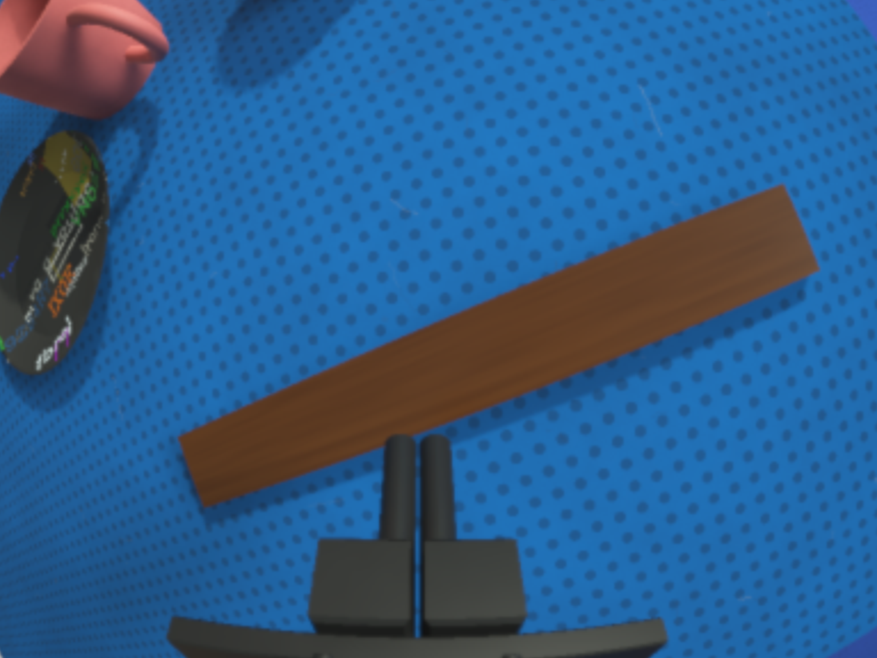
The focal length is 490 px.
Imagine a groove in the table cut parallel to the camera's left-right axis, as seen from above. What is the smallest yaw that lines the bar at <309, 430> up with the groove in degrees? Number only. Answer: 22
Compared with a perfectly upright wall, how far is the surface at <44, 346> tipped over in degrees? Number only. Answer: 60
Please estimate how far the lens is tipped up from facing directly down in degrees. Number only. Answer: 12
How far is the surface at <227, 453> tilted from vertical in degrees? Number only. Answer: 90
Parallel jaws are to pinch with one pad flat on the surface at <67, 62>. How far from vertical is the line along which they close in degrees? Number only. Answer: 87
